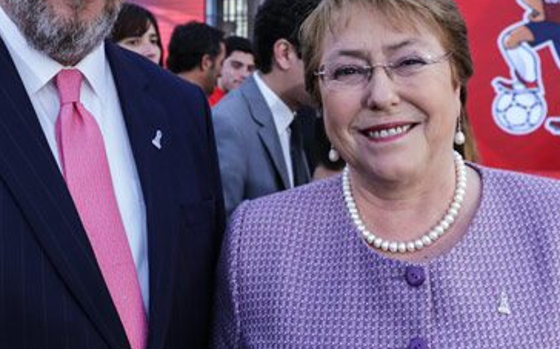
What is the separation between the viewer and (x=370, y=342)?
5.33 feet

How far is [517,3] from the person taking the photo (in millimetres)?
7828

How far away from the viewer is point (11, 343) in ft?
4.62

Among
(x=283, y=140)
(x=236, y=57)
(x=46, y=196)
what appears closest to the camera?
(x=46, y=196)

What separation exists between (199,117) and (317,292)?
1.66 ft

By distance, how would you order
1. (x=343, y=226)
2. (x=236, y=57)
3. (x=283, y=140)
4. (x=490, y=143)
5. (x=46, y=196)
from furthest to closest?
1. (x=490, y=143)
2. (x=236, y=57)
3. (x=283, y=140)
4. (x=343, y=226)
5. (x=46, y=196)

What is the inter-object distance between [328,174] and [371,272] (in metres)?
1.54

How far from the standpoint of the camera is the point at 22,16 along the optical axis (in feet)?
5.15

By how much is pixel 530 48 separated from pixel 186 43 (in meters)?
3.84

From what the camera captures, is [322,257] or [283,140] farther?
[283,140]

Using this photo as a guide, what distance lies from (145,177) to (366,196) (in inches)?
17.6

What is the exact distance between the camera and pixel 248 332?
5.60ft

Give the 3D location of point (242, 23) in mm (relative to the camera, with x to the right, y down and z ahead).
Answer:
(-604, -2419, 14023)

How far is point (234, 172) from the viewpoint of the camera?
3.10m

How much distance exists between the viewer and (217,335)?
177 cm

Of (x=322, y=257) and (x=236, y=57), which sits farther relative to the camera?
(x=236, y=57)

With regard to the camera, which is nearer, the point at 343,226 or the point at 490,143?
the point at 343,226

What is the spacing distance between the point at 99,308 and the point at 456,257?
26.1 inches

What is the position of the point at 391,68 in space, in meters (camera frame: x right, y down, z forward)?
(0.21, -0.20, 1.67)

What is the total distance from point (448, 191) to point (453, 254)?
156 mm

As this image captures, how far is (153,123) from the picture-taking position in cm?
176

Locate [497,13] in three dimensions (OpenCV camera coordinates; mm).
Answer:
(1880, -1411, 7859)

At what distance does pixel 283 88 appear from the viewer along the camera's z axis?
11.0 feet
